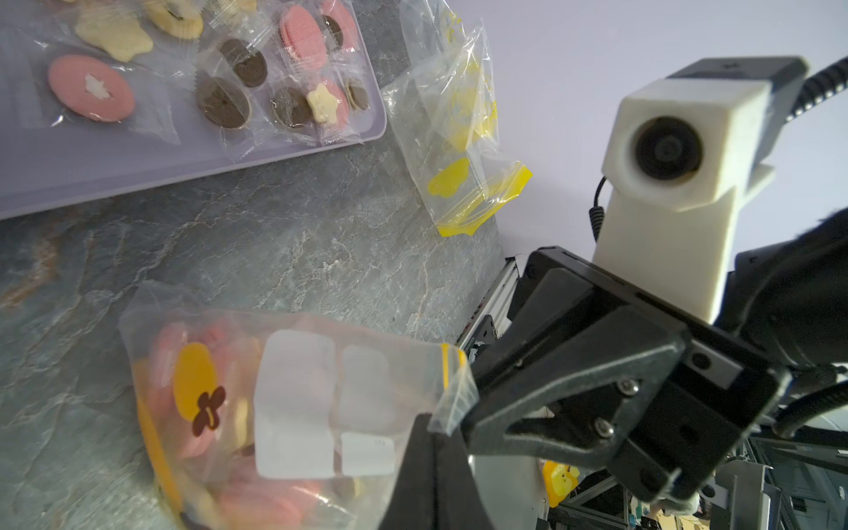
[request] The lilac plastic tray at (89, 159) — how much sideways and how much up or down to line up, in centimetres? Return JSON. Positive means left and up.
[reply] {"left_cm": 18.0, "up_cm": 6.2}
